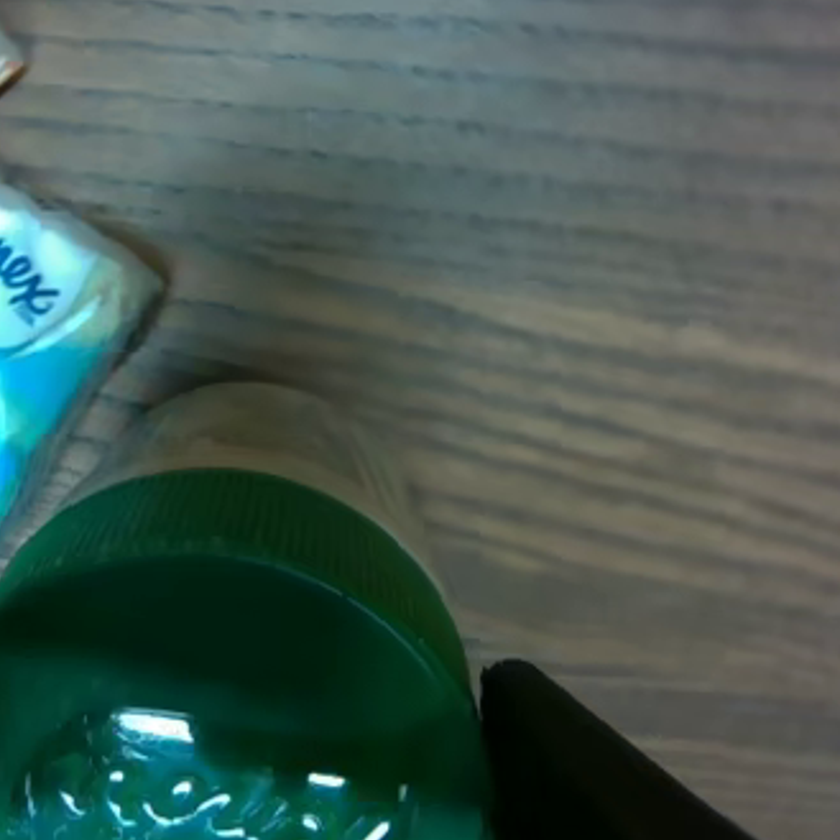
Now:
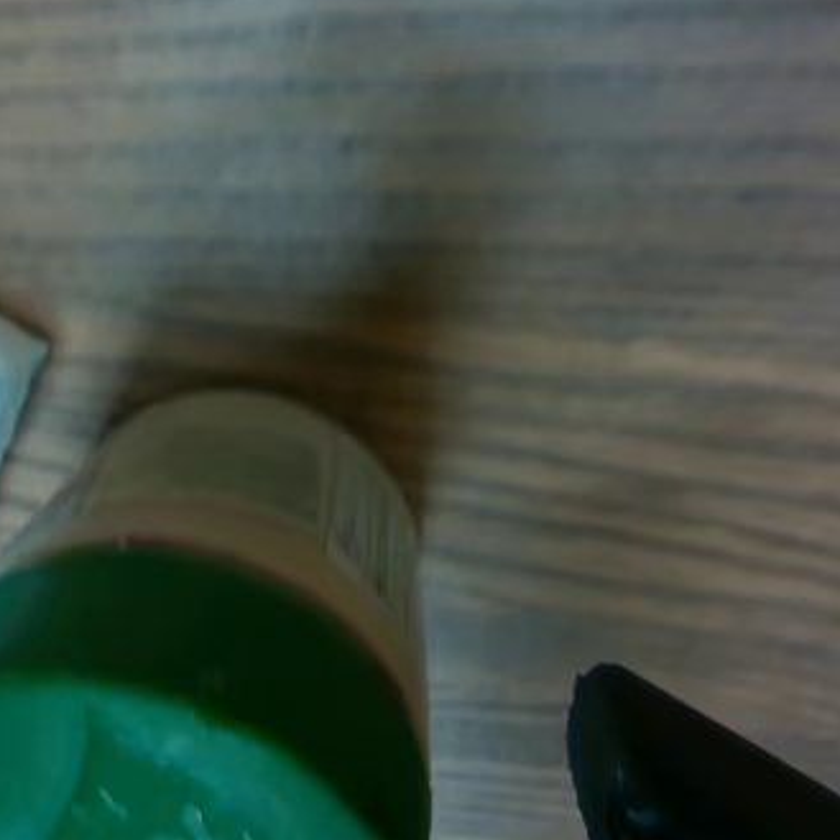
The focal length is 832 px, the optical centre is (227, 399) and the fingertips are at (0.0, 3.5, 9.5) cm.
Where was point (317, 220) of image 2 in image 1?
[430, 191]
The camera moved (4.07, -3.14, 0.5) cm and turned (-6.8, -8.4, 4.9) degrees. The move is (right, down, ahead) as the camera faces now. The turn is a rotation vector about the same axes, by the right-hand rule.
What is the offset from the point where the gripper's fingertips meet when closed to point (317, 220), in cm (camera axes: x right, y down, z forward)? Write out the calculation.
In image 1: (430, 191)
Lens distortion: small
Corrected for the turn = (430, 191) rotated by (6.8, 8.4, -4.9) degrees = (551, 45)
Parallax in x = 551 − 317 = 234 px
Pixels from centre = 551 − 227 = 324 px
Depth = (focal length × move right − pixels from centre × move ahead) / parallax = (832 × 4.07 − 324 × 0.5) / 234 = (3386.24 − 162) / 234 = 3224.24 / 234 = 13.8 cm
Right of the camera = (x − centre x) × depth / focal length = (317 − 227) × 13.8 / 832 = 1.5 cm
Down from the camera = (y − centre y) × depth / focal length = (220 − 399) × 13.8 / 832 = -3.0 cm
From the fingertips = (right, down, depth) − fingertips = (1.5, -3.0, 13.8) − (0.0, 3.5, 9.5) = (1.5, -6.5, 4.3) cm
Is that point where the fingertips would close? no
